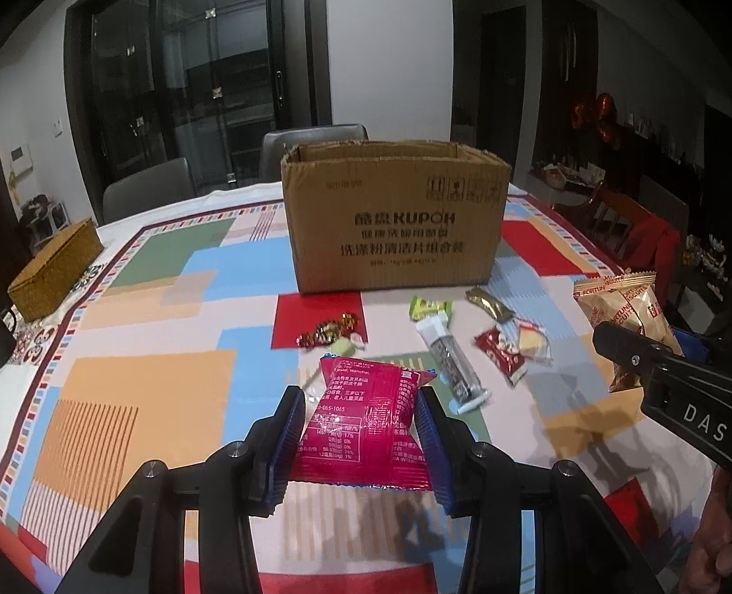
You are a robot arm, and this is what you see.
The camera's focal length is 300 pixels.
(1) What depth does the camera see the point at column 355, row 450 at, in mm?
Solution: 86
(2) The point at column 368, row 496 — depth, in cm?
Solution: 17.4
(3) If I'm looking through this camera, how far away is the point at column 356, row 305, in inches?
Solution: 13.0
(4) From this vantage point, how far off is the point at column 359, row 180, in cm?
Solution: 26.3
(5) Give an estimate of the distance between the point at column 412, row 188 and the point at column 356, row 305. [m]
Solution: 0.139
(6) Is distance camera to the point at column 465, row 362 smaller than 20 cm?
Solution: nope
